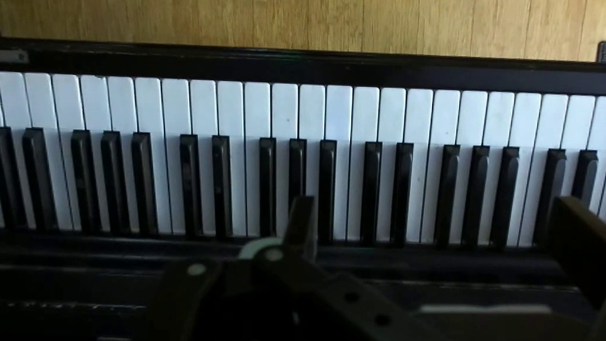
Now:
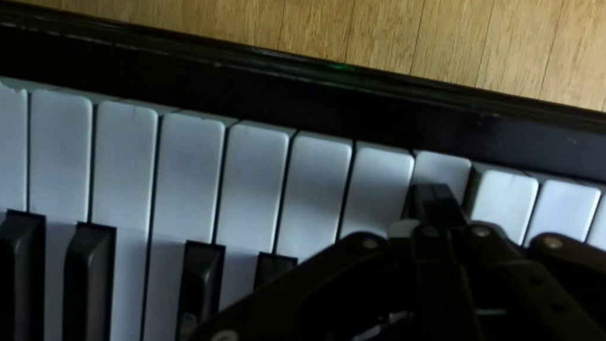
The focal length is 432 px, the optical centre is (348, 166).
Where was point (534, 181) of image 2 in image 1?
[324, 86]
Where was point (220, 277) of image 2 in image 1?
[198, 149]
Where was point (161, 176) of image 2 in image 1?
[165, 107]
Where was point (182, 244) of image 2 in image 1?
[178, 136]
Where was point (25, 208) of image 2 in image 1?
[111, 129]
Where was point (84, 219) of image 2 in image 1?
[136, 130]
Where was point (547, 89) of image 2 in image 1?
[476, 45]
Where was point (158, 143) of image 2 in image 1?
[162, 92]
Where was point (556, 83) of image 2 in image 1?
[482, 39]
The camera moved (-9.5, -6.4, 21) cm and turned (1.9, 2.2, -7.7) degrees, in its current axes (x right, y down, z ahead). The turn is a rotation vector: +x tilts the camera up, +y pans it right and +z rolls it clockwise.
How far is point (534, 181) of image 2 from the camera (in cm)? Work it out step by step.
Match in image 1: (324, 86)
Lens distortion: small
Corrected for the turn = (324, 86) rotated by (-1.9, -2.2, 7.7) degrees = (318, 97)
Shift in x = 318 - 534 = -216 px
Pixels from centre = 318 - 348 = -30 px
Depth = (focal length · move right - pixels from centre · move ahead) / shift = (432 · (-9.5) - (-30) · 21) / (-216) = (-4104 - (-630)) / (-216) = -3474 / (-216) = 16.1 cm
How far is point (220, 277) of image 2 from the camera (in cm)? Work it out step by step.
Match in image 1: (198, 149)
Lens distortion: small
Corrected for the turn = (198, 149) rotated by (-1.9, -2.2, 7.7) degrees = (182, 142)
Shift in y = 142 - 277 = -135 px
Pixels from centre = 142 - 166 = -24 px
Depth = (focal length · move down - pixels from centre · move ahead) / shift = (432 · (-6.4) - (-24) · 21) / (-135) = (-2764.8 - (-504)) / (-135) = -2260.8 / (-135) = 16.7 cm
